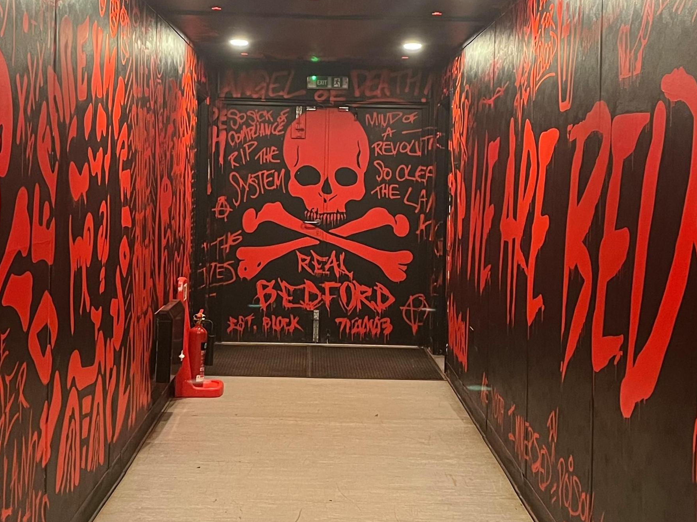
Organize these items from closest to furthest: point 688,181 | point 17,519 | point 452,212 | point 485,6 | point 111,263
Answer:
point 688,181, point 17,519, point 111,263, point 485,6, point 452,212

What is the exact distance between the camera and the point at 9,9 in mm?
2352

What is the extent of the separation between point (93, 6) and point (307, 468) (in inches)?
97.4

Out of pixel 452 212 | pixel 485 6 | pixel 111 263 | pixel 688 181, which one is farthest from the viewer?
pixel 452 212

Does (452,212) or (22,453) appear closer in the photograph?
(22,453)

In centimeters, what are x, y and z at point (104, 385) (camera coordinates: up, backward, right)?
(-57, -361, -113)

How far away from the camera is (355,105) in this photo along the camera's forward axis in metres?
7.18

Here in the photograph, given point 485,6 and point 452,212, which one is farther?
point 452,212

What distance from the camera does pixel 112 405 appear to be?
3.79 m

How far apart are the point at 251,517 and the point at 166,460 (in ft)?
3.04

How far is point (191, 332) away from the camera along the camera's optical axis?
225 inches

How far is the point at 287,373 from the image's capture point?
631 cm

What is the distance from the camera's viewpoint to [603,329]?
2.79 metres

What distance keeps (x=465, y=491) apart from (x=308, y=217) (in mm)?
3809

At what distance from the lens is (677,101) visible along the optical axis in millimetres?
2247

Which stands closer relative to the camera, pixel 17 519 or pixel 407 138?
pixel 17 519

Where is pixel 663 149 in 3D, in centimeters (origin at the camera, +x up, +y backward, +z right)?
(33, -233, 92)

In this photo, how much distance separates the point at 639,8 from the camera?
2528 millimetres

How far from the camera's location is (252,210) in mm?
7230

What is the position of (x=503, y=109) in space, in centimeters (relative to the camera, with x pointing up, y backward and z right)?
(86, -447, 88)

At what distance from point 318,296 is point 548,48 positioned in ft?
13.6

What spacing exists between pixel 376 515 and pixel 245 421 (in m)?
1.63

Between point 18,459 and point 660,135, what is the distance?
2.26 metres
